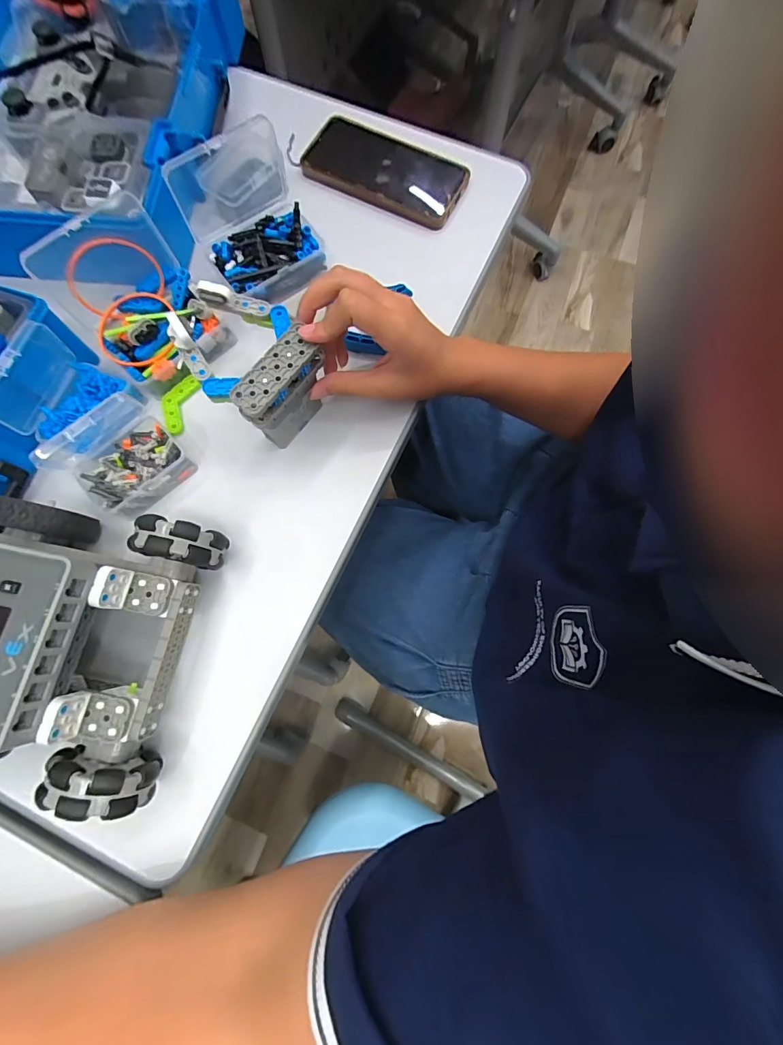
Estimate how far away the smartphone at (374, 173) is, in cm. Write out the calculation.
Opposite edges: (311, 141), (458, 201)
True size across the view ~ 16.0 cm
Size in the image = sqrt((458 - 311)**2 + (201 - 141)**2) = 159 px
Focal length ~ 410 px
Depth = focal length * true size / size in the image = 410 * 16.0 / 159 = 41.3 cm
